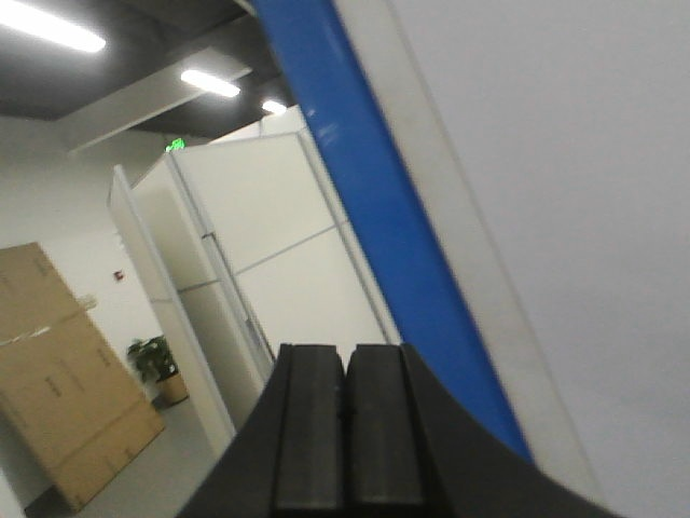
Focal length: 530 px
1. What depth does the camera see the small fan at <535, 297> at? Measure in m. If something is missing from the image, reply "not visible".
not visible
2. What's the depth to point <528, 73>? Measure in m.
Approximately 0.257 m
